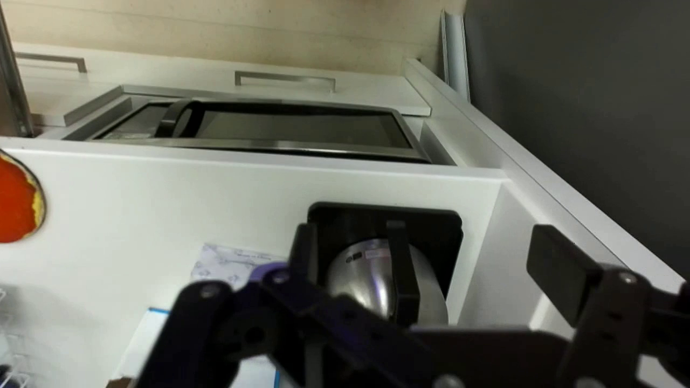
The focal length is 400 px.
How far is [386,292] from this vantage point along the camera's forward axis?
475mm

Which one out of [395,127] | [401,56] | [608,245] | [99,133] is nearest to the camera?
[608,245]

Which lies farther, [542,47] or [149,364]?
[542,47]

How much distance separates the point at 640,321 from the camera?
9.0 centimetres

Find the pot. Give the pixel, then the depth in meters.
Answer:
(361, 275), 0.505 meters

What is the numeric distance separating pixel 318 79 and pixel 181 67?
16.01 inches

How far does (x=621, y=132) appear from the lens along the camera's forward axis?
0.59 m

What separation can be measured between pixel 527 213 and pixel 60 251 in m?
0.63

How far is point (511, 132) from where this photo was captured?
0.91 m

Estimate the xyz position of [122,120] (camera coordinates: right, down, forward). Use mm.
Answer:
(-406, -135, 712)

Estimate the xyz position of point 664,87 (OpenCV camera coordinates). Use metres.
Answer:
(0.415, -0.141, 0.519)

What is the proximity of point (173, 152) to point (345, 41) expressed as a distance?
92.1 centimetres

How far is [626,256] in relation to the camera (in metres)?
0.36

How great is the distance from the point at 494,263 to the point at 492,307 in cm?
6.2

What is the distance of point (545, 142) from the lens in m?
0.78

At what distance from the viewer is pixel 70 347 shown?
0.64m

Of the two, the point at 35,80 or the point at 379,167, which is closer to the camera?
the point at 379,167

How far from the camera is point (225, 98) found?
859 mm
